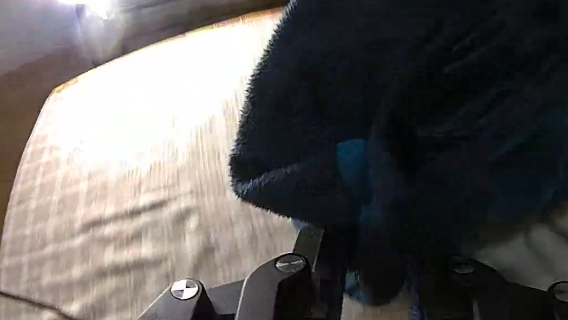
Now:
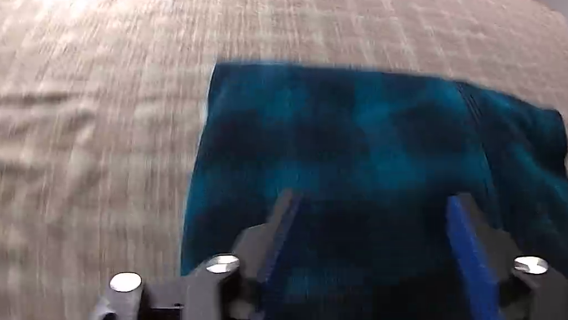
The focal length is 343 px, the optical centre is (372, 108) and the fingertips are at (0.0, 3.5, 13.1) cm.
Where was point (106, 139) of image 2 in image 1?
[210, 221]
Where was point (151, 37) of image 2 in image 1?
[217, 140]
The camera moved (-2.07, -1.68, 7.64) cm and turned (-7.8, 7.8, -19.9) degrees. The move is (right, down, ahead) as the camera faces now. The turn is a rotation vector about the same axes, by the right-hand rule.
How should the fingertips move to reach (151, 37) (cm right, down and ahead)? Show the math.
Match in image 1: (217, 140)
Lens distortion: too large to triangulate
Depth by eye ≈ 24.5 cm
Right of the camera ≈ -19.0 cm
Down from the camera ≈ -6.1 cm
Offset = (right, down, depth) - fingertips = (-19.0, -6.1, 24.5) - (0.0, 3.5, 13.1) = (-19.0, -9.6, 11.4) cm
If I closed now, would that point be between the fingertips? no
